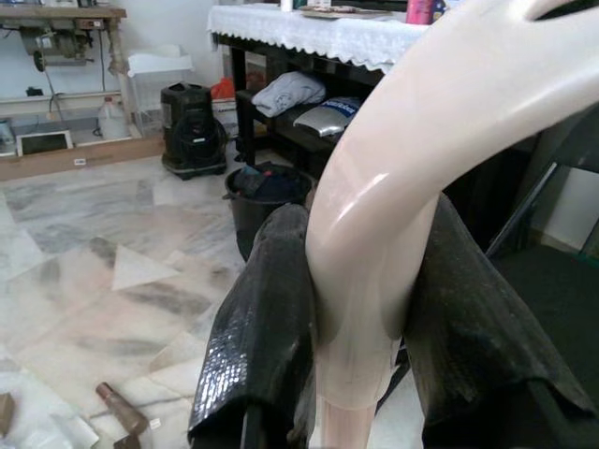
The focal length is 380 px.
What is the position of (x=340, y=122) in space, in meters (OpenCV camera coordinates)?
(0.118, -0.278, 1.090)

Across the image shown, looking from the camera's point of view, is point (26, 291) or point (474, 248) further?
point (26, 291)

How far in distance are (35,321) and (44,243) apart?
386 millimetres

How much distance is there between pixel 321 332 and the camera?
3.01 inches

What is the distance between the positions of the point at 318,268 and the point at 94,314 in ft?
3.838

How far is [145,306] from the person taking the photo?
3.566 feet

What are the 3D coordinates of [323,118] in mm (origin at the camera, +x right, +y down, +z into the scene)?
(71, -295, 1115)

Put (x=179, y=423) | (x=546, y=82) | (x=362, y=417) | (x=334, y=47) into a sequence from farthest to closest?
(x=334, y=47) → (x=179, y=423) → (x=362, y=417) → (x=546, y=82)

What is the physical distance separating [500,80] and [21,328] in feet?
4.121

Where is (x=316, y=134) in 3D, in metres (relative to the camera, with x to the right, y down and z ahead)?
(0.050, -0.242, 1.087)

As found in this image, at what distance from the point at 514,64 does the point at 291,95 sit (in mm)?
1255

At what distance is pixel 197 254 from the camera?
4.237 feet

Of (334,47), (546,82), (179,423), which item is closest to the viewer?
(546,82)

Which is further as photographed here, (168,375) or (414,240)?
(168,375)

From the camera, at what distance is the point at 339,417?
105mm

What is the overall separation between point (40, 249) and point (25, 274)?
133 millimetres

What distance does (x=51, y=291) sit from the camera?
1.120 meters

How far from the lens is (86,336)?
989 millimetres

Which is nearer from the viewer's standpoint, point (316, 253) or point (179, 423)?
point (316, 253)

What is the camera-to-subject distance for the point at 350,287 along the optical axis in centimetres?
6.6

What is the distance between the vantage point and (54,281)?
1.158 metres

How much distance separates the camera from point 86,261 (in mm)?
1244

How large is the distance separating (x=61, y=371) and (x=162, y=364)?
0.235 metres
